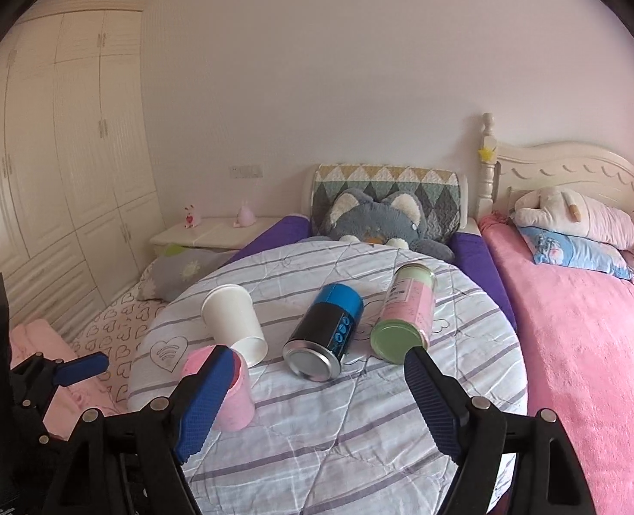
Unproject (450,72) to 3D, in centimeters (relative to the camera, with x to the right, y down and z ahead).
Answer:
(60.7, -87.7, 90.1)

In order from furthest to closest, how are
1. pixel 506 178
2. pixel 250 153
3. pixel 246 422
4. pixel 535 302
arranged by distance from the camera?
pixel 250 153
pixel 506 178
pixel 535 302
pixel 246 422

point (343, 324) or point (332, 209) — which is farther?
point (332, 209)

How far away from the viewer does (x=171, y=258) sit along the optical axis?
1.289 metres

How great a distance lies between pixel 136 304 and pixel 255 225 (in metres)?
0.825

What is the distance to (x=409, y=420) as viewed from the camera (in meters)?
0.211

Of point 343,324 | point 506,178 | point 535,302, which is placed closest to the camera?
point 343,324

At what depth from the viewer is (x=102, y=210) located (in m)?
1.432

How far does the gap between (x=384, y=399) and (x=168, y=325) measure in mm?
338

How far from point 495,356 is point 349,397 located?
19.3 cm

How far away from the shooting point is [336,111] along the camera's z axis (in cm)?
119.4

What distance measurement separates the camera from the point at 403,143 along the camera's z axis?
115.3 cm

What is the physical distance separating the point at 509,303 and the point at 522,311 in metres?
0.053

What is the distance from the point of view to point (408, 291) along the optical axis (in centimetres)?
30.3

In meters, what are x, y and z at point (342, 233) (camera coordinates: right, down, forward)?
(0.103, -0.099, 1.069)

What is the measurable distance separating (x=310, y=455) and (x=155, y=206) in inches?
88.22

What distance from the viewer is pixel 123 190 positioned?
62.39 inches

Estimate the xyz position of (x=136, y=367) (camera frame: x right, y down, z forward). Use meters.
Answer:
(-0.258, 0.150, 0.290)

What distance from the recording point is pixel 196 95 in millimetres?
1393

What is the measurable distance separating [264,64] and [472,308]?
151.9cm

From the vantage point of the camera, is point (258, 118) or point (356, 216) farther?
point (258, 118)

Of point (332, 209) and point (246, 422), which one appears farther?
point (332, 209)

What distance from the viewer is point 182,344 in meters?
0.330
